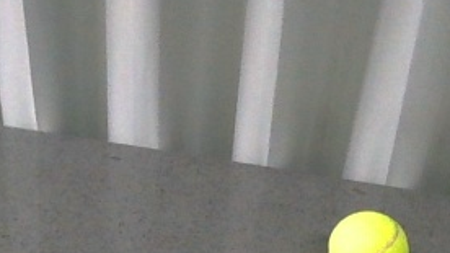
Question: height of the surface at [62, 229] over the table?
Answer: Around 0 cm.

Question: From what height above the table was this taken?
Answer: Around 34 cm.

